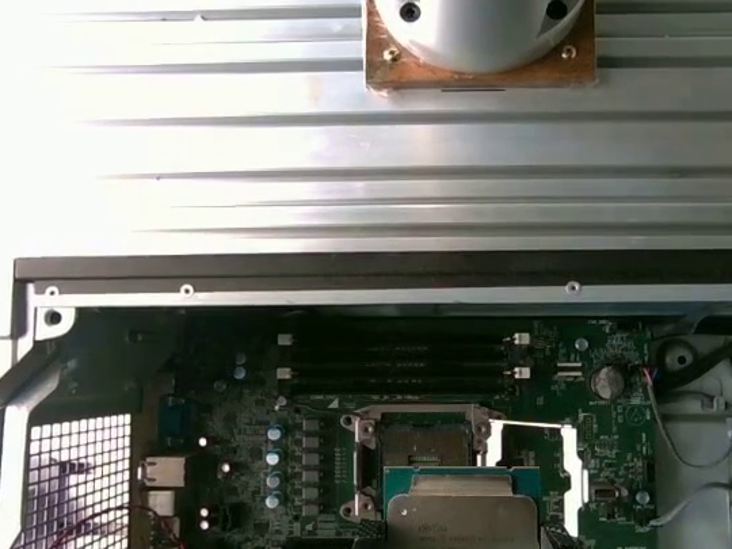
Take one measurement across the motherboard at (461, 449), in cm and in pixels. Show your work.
Physical span: about 28.6 cm
Edge pixels: (182, 455), (652, 445)
Span in pixels = sqrt((652 - 182)^2 + (455 - 445)^2) = 470 px
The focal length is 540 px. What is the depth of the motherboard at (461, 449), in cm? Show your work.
Distance from the camera = focal length * physical span / span in pixels = 540 * 28.6 / 470 = 32.9 cm
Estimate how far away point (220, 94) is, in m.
0.376
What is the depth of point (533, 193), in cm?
36.6
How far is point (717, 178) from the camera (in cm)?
36.4
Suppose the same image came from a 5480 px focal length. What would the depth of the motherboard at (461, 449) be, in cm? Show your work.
Distance from the camera = focal length * physical span / span in pixels = 5480 * 28.6 / 470 = 333.5 cm
